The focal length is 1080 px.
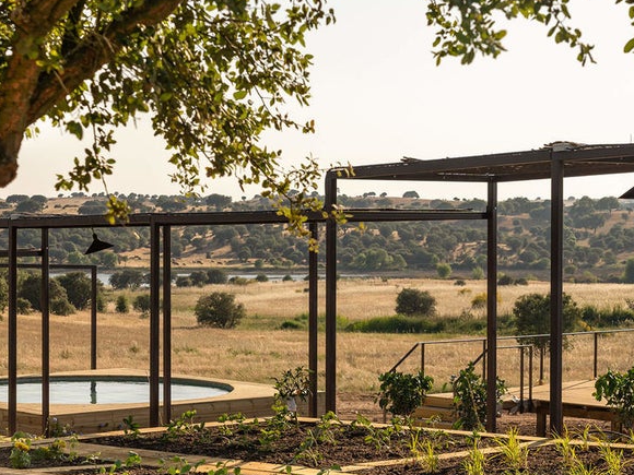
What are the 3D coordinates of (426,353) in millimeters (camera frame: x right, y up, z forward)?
(2837, -2995, 27960)

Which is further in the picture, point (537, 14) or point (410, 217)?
point (410, 217)

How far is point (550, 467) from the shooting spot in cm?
565

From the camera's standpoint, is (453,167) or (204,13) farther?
(453,167)

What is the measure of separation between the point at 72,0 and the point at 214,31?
4.95ft

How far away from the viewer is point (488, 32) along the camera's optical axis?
13.7 ft

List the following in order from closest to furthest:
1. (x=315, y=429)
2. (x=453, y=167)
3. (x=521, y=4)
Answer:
(x=521, y=4) → (x=315, y=429) → (x=453, y=167)

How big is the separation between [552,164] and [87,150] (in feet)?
11.8

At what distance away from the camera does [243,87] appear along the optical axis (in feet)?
18.7

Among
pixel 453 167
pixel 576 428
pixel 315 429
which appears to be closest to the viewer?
pixel 315 429

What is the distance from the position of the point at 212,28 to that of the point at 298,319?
29950 millimetres

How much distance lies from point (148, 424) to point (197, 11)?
5.56m

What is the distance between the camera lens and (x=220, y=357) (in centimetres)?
2809

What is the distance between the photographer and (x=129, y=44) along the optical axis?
4.82 meters

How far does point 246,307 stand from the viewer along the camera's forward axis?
126 ft

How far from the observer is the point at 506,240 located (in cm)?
5063

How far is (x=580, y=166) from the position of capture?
8595 mm

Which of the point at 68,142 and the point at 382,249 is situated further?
the point at 382,249

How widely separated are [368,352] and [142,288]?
60.9 feet

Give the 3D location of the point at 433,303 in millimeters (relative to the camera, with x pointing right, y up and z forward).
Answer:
(3817, -2154, 35553)

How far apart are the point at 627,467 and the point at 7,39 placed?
3.85 m

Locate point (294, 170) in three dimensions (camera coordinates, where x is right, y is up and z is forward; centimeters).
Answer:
(-12, 36, 590)

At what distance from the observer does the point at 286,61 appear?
585 cm
